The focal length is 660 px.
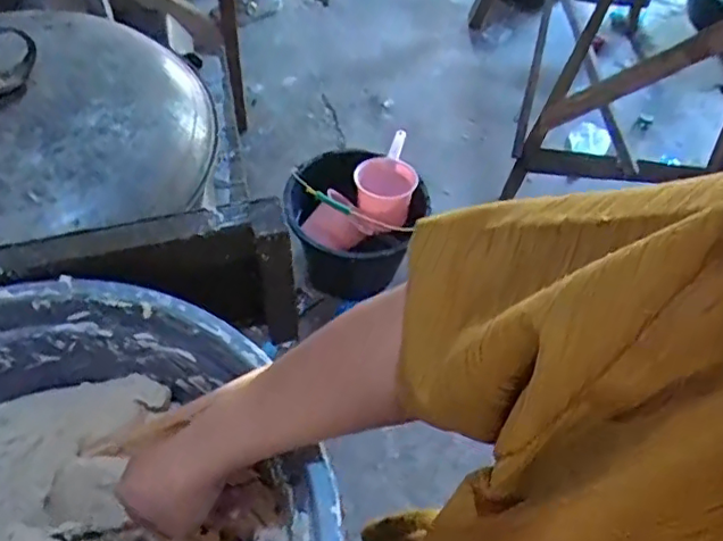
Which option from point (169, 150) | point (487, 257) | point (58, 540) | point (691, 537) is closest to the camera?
point (691, 537)

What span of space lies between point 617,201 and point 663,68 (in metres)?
1.146

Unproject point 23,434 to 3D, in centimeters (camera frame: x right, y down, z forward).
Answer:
(-28.3, 13.7, 54.9)

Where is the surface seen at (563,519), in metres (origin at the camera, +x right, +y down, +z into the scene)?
(0.069, 0.085, 0.223)

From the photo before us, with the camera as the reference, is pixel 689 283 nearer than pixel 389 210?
Yes

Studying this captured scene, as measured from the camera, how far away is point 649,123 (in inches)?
68.72

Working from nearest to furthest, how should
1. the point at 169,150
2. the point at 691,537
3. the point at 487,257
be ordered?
1. the point at 691,537
2. the point at 487,257
3. the point at 169,150

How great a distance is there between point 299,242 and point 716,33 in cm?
88.8

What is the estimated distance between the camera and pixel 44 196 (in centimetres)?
68.8

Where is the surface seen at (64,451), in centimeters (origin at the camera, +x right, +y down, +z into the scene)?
(-24.9, 15.2, 55.0)

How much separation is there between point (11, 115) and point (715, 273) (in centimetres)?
73.5

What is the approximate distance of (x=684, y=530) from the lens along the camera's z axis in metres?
0.189

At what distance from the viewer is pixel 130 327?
0.530 metres

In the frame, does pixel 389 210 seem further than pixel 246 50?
No

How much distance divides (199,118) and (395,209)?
750 mm

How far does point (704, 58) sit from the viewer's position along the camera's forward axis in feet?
4.147

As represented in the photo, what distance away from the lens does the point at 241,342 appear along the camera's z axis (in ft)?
1.593

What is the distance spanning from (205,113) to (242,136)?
1.073m

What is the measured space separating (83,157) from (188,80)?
0.653ft

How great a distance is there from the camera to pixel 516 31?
2.147 meters

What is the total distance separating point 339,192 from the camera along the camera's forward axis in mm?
1550

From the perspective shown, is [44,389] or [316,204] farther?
[316,204]

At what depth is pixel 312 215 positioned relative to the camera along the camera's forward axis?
1.465 m
